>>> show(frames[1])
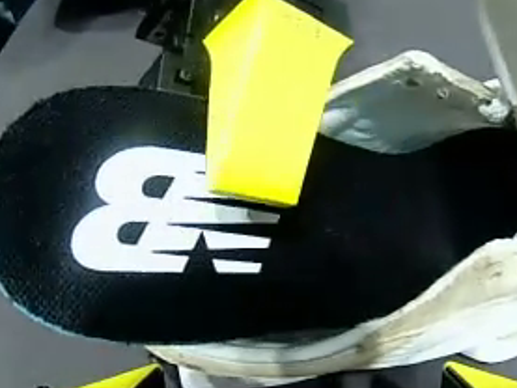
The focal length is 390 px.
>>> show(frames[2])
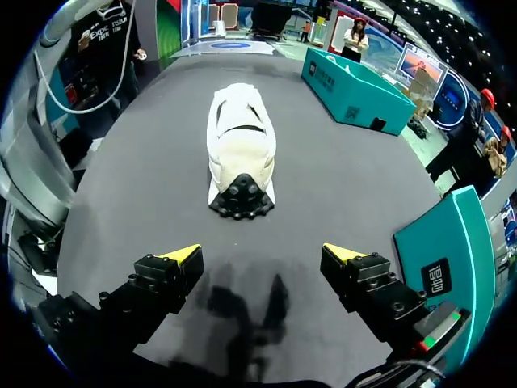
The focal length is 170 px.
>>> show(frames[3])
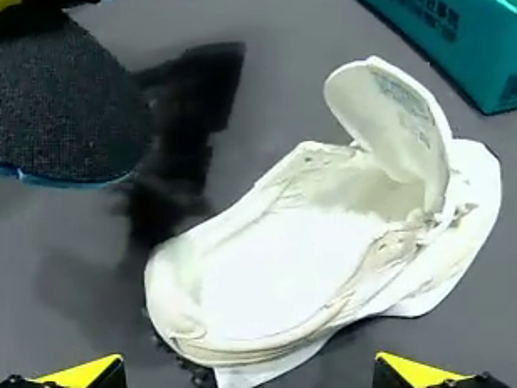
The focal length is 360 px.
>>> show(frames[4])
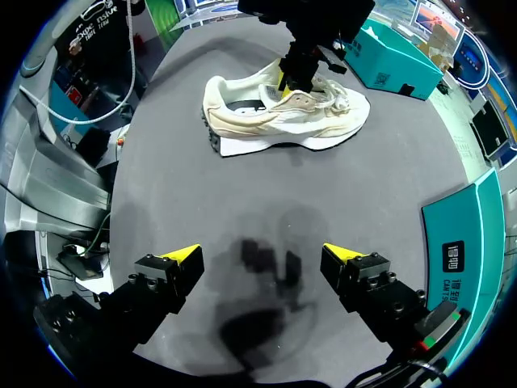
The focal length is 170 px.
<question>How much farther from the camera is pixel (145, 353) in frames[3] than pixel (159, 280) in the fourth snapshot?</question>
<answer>18.4 cm</answer>
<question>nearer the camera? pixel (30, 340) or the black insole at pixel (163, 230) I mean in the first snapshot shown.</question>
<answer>The black insole at pixel (163, 230)</answer>
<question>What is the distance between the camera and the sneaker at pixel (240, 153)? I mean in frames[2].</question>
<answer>15.8 cm</answer>
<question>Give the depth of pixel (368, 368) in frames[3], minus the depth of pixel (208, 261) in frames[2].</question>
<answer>3.0 cm</answer>
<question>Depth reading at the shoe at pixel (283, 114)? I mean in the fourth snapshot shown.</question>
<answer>20.3 cm</answer>
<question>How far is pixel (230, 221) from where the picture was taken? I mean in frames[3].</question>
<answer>21.1 cm</answer>
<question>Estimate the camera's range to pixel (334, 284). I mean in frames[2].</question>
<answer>8.8 cm</answer>
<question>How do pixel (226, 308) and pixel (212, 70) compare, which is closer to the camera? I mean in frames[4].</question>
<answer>Pixel (226, 308)</answer>
